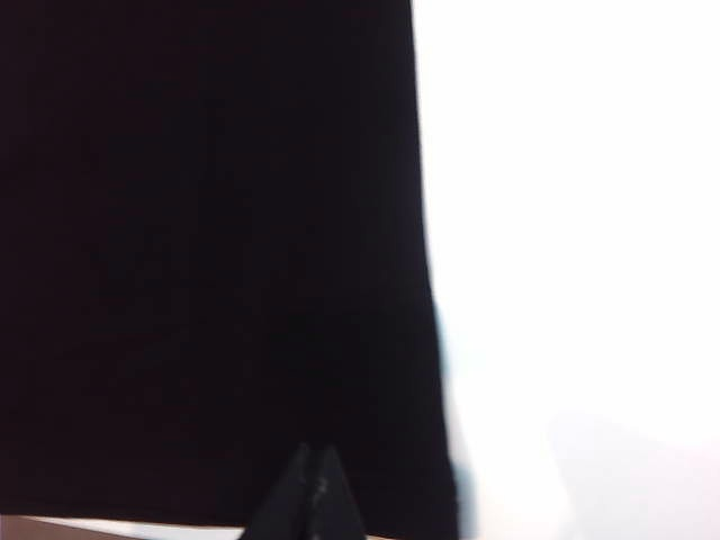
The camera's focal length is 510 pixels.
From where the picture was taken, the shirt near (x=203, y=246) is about two hundred thirty-six millimetres away.
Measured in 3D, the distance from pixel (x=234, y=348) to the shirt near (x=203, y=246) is fifty-one millimetres.
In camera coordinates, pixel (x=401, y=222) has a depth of two hundred three millimetres.
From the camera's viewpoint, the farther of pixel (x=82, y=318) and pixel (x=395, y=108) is pixel (x=82, y=318).
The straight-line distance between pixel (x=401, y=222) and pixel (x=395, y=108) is fifty-one millimetres.
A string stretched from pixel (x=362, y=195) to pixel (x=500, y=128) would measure sixty millimetres.
